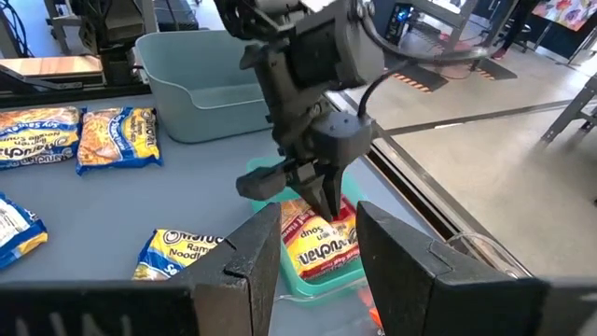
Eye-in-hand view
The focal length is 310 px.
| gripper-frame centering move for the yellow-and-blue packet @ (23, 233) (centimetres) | left: 29.2, down: 11.8 |
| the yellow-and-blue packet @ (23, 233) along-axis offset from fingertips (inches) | 6.7 |
